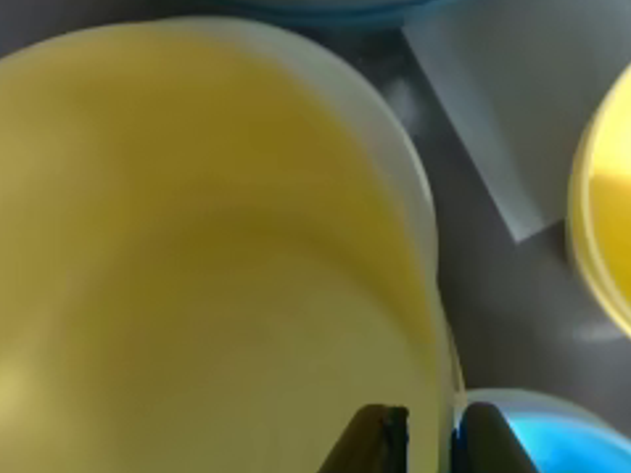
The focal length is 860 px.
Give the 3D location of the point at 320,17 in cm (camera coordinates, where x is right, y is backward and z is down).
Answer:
(0.2, -19.9, -5.2)

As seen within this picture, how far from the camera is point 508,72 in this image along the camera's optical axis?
0.26 metres

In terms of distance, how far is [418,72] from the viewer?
269mm

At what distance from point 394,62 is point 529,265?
7.7cm

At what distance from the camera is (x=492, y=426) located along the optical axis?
8.6 cm

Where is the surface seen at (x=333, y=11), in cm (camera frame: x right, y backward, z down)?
(0.5, -19.3, -5.2)

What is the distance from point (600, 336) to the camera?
258 millimetres

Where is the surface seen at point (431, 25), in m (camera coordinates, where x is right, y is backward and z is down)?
(0.038, -0.267, -0.068)

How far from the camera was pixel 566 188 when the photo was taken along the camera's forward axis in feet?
0.85

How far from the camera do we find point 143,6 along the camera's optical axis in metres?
0.28

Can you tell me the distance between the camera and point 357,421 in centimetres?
9.0

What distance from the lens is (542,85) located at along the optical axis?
26.3cm

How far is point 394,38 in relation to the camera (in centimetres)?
27.1
